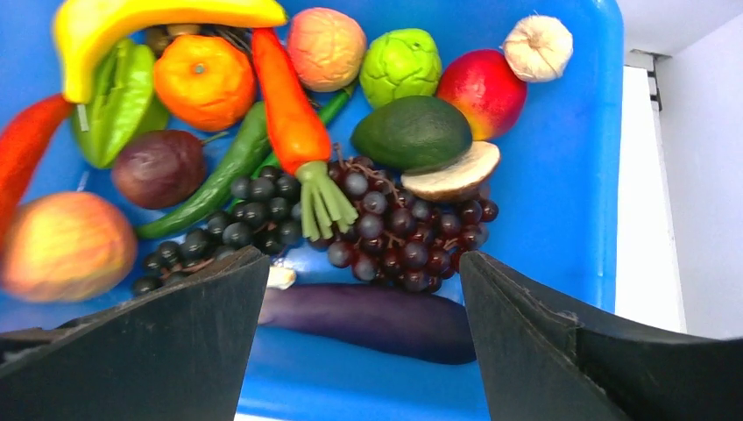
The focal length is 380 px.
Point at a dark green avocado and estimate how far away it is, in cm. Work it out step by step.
Position in the image: (412, 132)
Endpoints: (352, 134), (470, 134)
Apparent size = 470 - 352 = 118 px
True size ≈ 9.2 cm
Depth = focal length × true size / apparent size = 380 × 9.2 / 118 = 29.6 cm
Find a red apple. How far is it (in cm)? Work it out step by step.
Position in the image: (481, 89)
Endpoints: (455, 58), (513, 126)
Apparent size = √((513 - 455)² + (126 - 58)²) = 89 px
True size ≈ 7.1 cm
Depth = focal length × true size / apparent size = 380 × 7.1 / 89 = 30.3 cm
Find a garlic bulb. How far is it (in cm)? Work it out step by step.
Position in the image: (537, 46)
Endpoints: (502, 48), (572, 48)
Apparent size = 572 - 502 = 70 px
True size ≈ 4.6 cm
Depth = focal length × true size / apparent size = 380 × 4.6 / 70 = 25.0 cm
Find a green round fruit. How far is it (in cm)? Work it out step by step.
Position in the image: (400, 66)
Endpoints: (359, 75), (439, 56)
Apparent size = √((439 - 359)² + (75 - 56)²) = 82 px
True size ≈ 6.5 cm
Depth = focal length × true size / apparent size = 380 × 6.5 / 82 = 30.1 cm
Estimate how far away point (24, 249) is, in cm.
20.7
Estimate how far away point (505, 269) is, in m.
0.117
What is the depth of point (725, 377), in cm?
4.4
